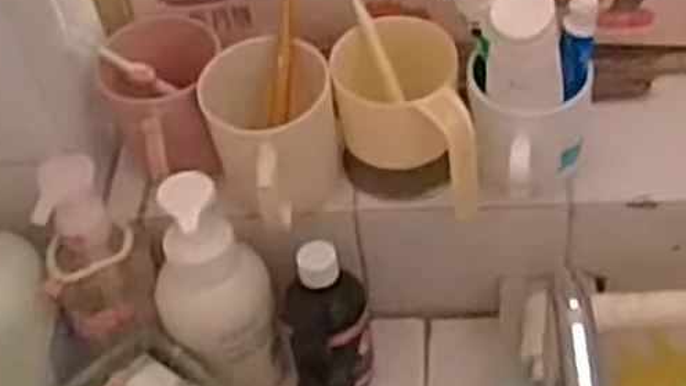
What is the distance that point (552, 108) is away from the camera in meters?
0.64

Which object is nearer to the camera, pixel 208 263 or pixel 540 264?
pixel 208 263

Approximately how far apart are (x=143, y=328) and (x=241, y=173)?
12.8 cm

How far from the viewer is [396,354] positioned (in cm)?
78.9

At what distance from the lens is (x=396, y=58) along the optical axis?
72.1 centimetres

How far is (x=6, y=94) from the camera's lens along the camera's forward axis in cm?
63.8

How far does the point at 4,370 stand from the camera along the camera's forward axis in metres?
0.69

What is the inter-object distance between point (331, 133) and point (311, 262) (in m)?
0.09

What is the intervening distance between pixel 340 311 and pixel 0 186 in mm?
233

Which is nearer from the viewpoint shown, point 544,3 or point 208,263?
point 544,3

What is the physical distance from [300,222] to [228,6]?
0.16 metres

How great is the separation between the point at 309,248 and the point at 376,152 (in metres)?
0.08

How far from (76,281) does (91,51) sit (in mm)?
150

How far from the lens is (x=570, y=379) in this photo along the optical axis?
44.8 cm

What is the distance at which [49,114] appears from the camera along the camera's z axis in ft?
2.17

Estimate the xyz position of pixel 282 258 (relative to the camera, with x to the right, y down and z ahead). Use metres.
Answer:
(-0.041, 0.044, 0.725)

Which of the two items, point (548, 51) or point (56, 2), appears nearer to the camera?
point (548, 51)

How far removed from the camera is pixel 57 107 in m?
0.67

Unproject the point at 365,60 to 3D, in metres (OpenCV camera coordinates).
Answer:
(0.016, -0.091, 0.710)

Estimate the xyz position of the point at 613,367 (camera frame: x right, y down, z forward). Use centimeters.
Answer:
(18.6, 12.0, 71.0)

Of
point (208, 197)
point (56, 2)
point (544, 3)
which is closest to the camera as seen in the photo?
point (544, 3)

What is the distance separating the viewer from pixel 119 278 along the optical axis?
70.2 centimetres

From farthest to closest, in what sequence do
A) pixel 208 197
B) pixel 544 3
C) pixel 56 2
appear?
pixel 56 2, pixel 208 197, pixel 544 3
